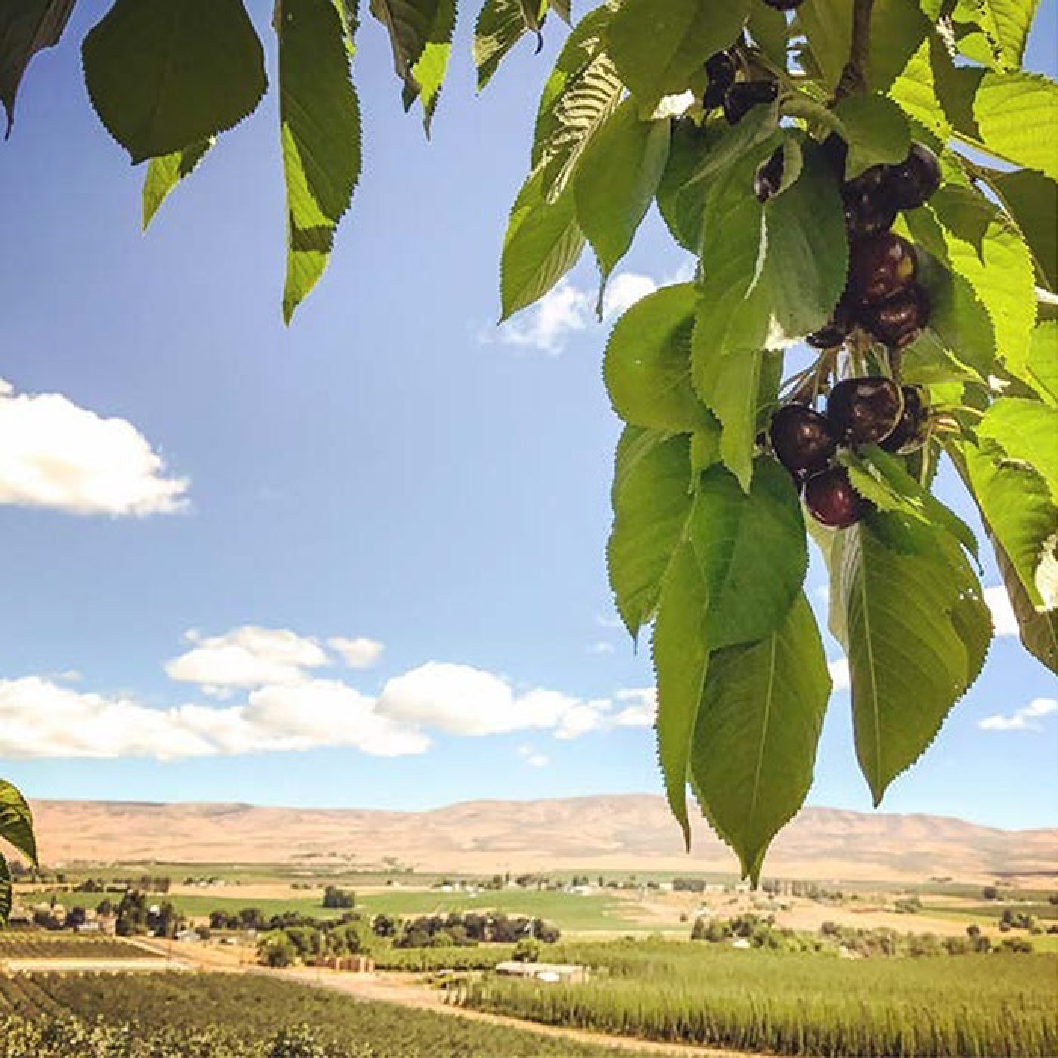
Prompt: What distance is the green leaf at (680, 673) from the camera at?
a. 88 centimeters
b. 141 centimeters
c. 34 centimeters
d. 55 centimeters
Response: d. 55 centimeters

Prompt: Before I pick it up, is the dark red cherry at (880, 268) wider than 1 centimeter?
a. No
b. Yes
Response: b. Yes

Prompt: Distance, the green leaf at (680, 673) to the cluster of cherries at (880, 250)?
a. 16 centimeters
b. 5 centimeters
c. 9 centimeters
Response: a. 16 centimeters

